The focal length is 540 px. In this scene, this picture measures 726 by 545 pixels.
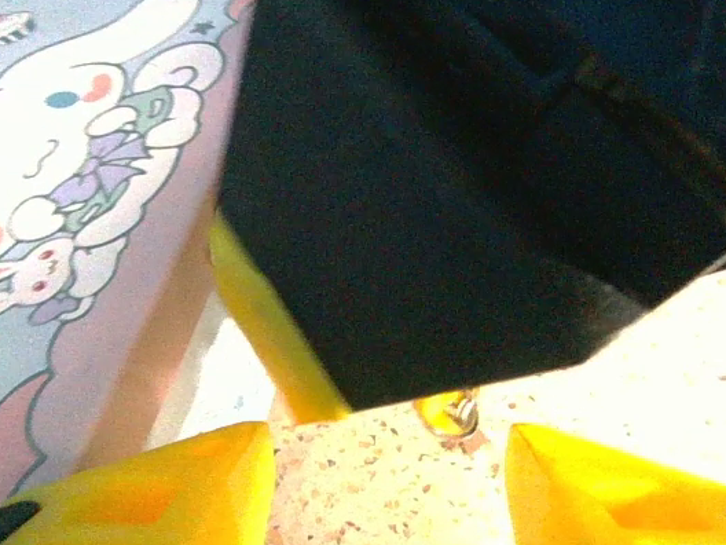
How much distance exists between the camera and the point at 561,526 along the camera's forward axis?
0.218 ft

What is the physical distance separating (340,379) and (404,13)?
4.8cm

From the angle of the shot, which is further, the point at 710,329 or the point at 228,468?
the point at 710,329

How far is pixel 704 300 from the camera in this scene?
188 millimetres

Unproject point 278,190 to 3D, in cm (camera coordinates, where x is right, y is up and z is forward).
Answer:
(-1.1, 1.1, 7.1)

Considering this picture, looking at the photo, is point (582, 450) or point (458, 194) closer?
point (458, 194)

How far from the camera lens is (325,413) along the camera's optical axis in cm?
8.2

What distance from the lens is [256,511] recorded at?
3.44 inches

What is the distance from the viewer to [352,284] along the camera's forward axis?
68mm

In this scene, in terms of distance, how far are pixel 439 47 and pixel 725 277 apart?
0.603 feet

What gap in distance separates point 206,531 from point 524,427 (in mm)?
50

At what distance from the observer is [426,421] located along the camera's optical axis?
169mm

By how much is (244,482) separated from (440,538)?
93 millimetres

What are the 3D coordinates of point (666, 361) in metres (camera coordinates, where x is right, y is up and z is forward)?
(0.101, -0.030, 0.177)

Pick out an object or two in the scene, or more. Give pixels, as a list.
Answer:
- tin (65, 143)

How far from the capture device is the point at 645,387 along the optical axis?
0.173 m

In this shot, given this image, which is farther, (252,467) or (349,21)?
(252,467)

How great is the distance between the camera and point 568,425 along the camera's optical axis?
167 mm
